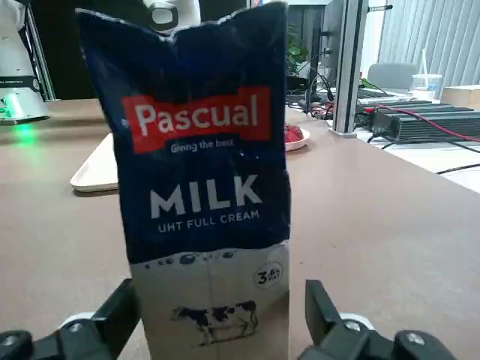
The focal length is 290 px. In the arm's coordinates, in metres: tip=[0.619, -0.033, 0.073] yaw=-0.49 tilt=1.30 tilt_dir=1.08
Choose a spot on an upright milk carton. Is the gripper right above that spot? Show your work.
Upright milk carton: pixel (202, 187)
Going straight down, the gripper lands: below the image
Offset right in the image ≈ -0.005 m
Offset up in the image ≈ -0.021 m (as if seen from straight overhead; perspective puts the point's pixel above the landing spot)
Image right, in the arm's axes = (cos(yaw), sin(yaw)) = (cos(-0.49), sin(-0.49)) = (0.882, -0.471)
Image up, in the arm's axes = (-sin(yaw), cos(yaw)) = (0.471, 0.882)
Move = offset right * image right + offset up * image up = -0.005 * (0.882, -0.471) + (-0.021) * (0.471, 0.882) = (-0.014, -0.016) m
New position = tip + move = (0.619, -0.033) + (-0.014, -0.016) = (0.605, -0.049) m
Distance to move = sqrt((-0.014)^2 + (-0.016)^2) = 0.021 m
Lined up (within 0.02 m)? 0.021 >= 0.02, so no
